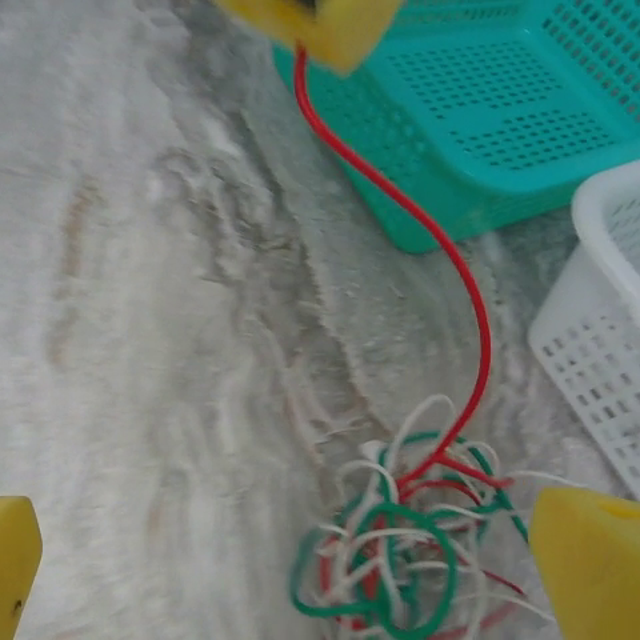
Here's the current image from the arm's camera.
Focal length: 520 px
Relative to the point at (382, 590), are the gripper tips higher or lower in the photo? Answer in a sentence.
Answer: In the photo, the gripper tips appear higher than the point at (382, 590).
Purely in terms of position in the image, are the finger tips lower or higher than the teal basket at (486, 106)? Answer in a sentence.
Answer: The finger tips are lower in the image.
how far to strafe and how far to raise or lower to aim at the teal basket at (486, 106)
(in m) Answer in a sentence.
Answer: Slide 0.170 metres right and 0.050 metres up.
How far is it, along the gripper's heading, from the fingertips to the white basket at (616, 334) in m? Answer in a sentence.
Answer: I'd say 0.140 metres.
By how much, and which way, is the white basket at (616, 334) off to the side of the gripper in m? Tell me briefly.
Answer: Just about 0.153 metres right.
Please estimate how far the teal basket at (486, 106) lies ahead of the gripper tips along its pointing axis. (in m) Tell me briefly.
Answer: Close to 0.389 metres.
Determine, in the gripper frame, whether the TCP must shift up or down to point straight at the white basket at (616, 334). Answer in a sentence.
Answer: The gripper should go down.
